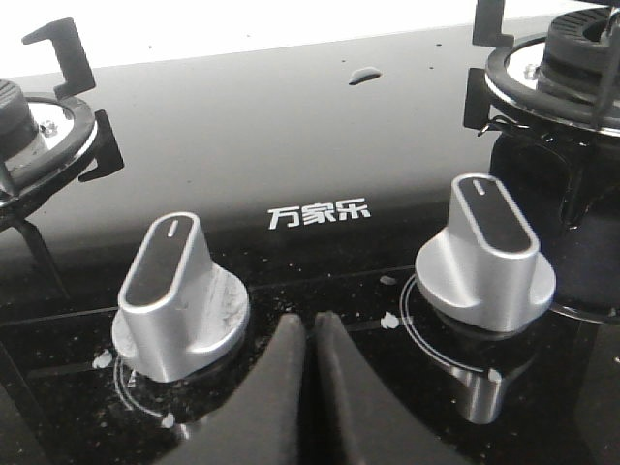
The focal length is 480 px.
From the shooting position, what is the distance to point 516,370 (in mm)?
151

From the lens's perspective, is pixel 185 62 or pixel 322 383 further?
pixel 185 62

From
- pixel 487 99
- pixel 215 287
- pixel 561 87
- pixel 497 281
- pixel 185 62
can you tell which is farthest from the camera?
pixel 185 62

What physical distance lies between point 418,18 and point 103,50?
33.6 cm

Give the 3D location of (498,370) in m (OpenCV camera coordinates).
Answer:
(0.059, 0.049, 0.151)

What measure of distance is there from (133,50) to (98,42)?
0.144 ft

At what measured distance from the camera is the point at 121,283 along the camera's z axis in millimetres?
202

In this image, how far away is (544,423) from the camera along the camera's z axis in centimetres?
13.6

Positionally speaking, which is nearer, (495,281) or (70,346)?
(495,281)

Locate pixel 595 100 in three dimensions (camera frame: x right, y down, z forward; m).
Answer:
(0.156, -0.062, 0.264)

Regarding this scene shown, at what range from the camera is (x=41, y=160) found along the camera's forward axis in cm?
28.1

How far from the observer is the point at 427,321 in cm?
17.0

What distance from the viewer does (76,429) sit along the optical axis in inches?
5.85

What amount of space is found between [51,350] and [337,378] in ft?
0.469

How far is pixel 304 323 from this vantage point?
0.174 meters

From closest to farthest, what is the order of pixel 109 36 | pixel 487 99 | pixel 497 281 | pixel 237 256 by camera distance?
pixel 497 281
pixel 237 256
pixel 487 99
pixel 109 36

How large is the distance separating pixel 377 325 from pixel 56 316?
0.412 ft

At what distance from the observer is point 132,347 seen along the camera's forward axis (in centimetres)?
14.3

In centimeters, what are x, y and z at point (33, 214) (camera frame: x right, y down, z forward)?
(-14.6, 0.1, 25.3)

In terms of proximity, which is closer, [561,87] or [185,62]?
[561,87]

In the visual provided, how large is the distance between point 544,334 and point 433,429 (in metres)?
0.053

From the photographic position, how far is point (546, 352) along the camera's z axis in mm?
155

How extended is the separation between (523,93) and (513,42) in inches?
3.51
